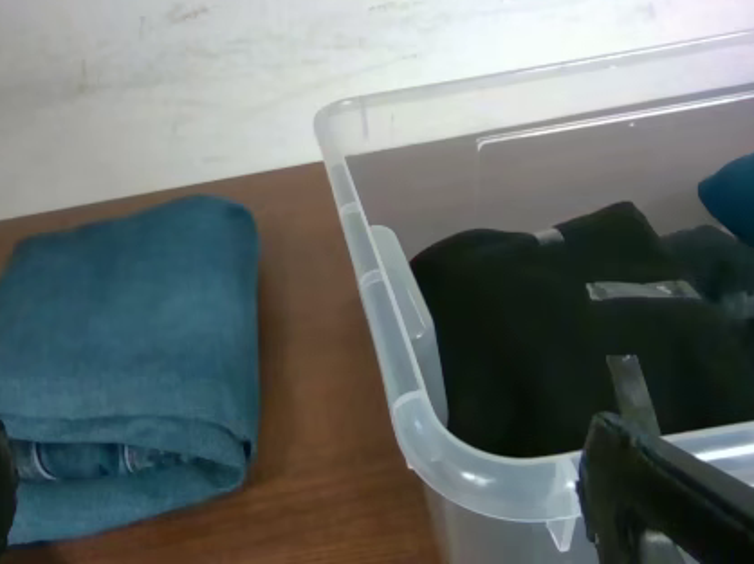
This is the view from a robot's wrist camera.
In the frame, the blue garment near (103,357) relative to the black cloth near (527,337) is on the left.
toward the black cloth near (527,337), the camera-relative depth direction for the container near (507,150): closer
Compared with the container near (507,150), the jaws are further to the left in the image.
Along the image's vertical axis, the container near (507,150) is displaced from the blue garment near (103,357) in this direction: up.
